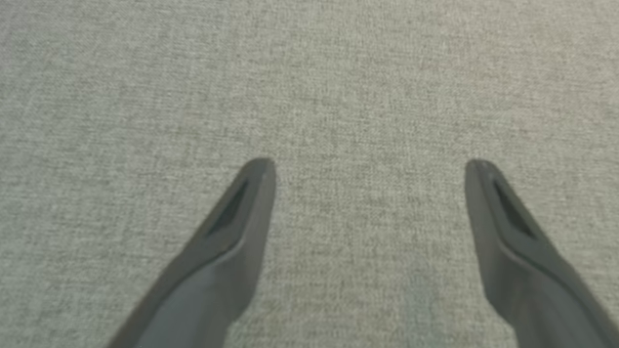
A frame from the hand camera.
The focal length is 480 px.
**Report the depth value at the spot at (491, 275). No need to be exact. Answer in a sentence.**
It's about 86 mm away.

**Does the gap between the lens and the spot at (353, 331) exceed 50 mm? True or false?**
True.

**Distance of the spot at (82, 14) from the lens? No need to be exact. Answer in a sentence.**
The spot at (82, 14) sits about 168 mm away.

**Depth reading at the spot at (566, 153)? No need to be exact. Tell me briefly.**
Around 147 mm.

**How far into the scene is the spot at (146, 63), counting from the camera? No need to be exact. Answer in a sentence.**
Its depth is about 156 mm.

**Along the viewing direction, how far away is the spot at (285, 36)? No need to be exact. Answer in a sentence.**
It's roughly 168 mm from the lens.

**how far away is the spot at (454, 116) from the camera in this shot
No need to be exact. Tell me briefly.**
Estimated at 152 mm.

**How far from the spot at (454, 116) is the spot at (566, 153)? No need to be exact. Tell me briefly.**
roughly 38 mm

